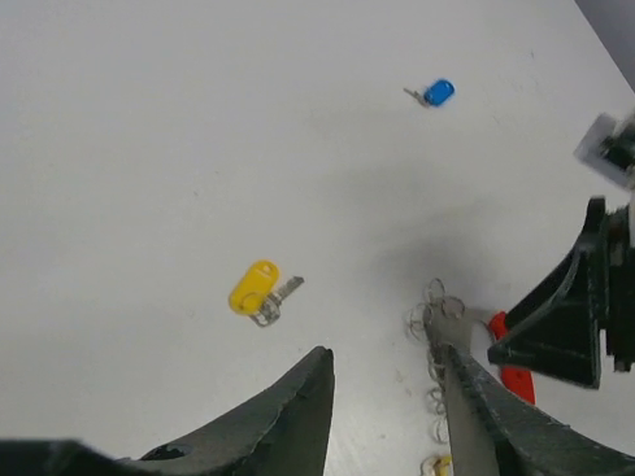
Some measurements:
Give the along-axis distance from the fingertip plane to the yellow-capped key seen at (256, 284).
16.5 cm
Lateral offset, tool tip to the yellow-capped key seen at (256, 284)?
left 10.3 cm
